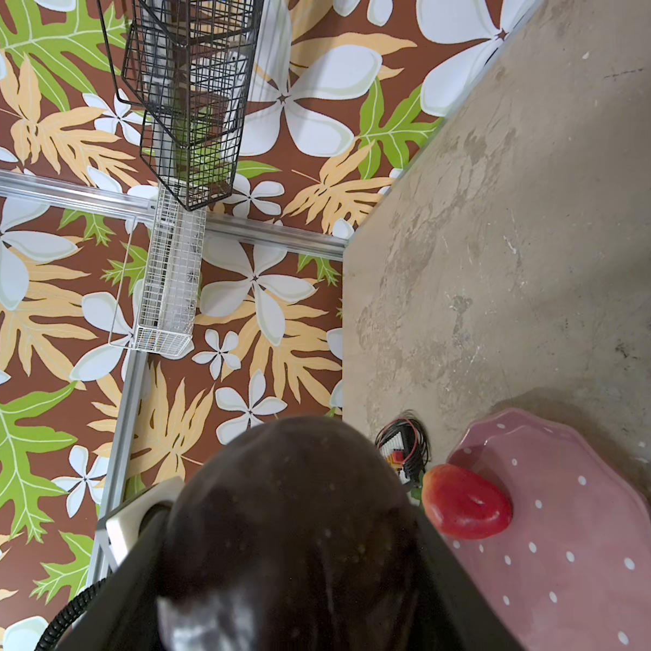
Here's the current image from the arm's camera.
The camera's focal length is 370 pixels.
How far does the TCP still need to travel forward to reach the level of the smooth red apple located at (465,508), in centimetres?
About 15.8 cm.
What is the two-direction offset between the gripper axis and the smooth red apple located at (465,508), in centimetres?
Move 16.2 cm to the right and 18.8 cm down.
